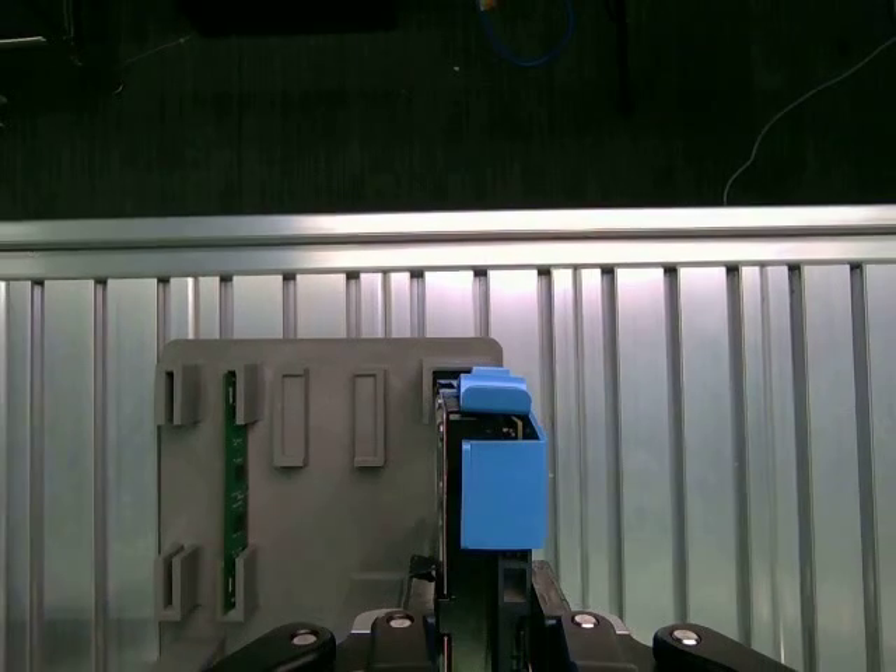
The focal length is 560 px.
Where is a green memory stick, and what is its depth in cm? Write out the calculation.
Position in the image: (235, 490)
Edge pixels: (235, 373), (235, 606)
Apparent span = 606 - 373 = 233 px
Real span ≈ 13.3 cm
Distance = focal length × real span / apparent span = 560 × 13.3 / 233 = 32.0 cm
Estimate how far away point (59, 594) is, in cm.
33.7
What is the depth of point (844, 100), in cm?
119.8
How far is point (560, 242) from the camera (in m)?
0.347
